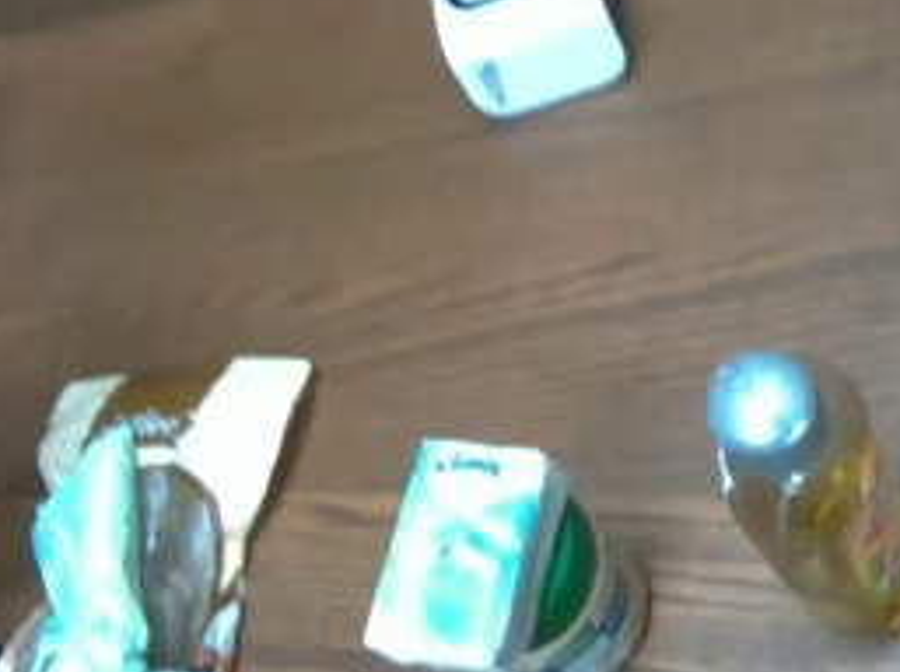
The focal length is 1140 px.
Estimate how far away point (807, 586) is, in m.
0.366
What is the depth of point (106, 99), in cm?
79.1
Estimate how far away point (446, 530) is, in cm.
38.4
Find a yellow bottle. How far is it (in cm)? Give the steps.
Location: (824, 509)
Edges: (744, 530), (881, 459)
Size in pixels = √((881 - 744)² + (530 - 459)²) = 154 px
Actual size ≈ 4.7 cm
Depth = focal length × actual size / size in pixels = 1140 × 4.7 / 154 = 34.8 cm
